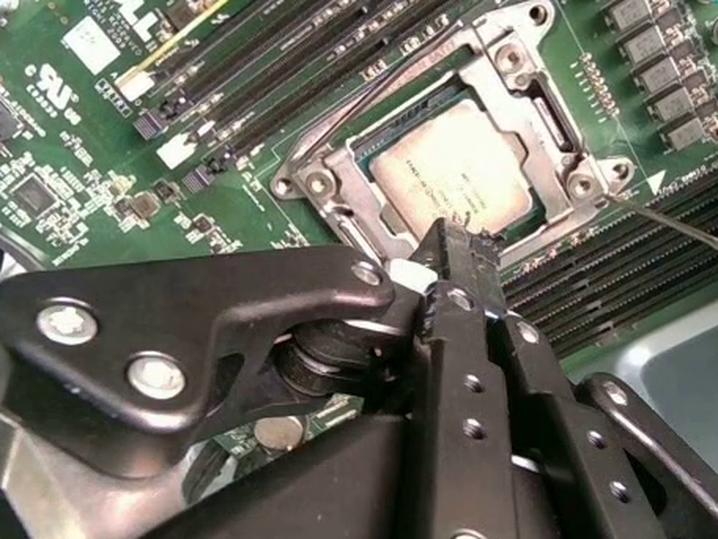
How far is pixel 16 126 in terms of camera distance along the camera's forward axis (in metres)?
0.209

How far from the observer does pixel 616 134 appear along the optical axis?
0.191 metres

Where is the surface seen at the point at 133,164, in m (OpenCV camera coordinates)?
(-0.074, -0.034, 0.212)

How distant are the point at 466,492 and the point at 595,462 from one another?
0.078ft

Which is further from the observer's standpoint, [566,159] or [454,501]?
[566,159]

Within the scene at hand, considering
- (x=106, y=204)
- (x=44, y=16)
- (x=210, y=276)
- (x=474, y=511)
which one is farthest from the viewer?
(x=106, y=204)

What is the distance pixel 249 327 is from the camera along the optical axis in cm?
9.4

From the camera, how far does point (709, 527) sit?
0.090m

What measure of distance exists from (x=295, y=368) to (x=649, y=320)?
16.0 cm

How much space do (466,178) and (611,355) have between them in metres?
0.092

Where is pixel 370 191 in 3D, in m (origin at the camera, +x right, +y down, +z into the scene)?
(0.004, -0.025, 0.200)

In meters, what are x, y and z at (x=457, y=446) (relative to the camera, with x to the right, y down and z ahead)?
(0.012, 0.022, 0.077)

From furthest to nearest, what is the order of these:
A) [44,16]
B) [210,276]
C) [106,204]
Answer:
[106,204] > [44,16] > [210,276]

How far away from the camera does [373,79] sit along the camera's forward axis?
0.625 ft

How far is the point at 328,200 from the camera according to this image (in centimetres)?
20.5

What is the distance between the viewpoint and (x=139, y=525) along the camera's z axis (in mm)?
67

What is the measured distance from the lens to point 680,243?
204mm

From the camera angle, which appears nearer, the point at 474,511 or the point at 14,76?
the point at 474,511

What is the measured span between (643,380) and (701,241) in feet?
0.173

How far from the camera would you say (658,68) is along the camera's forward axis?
17.6 cm

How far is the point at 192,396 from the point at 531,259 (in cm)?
16.1

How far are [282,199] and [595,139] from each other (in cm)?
10.3

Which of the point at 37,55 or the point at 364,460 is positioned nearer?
the point at 364,460
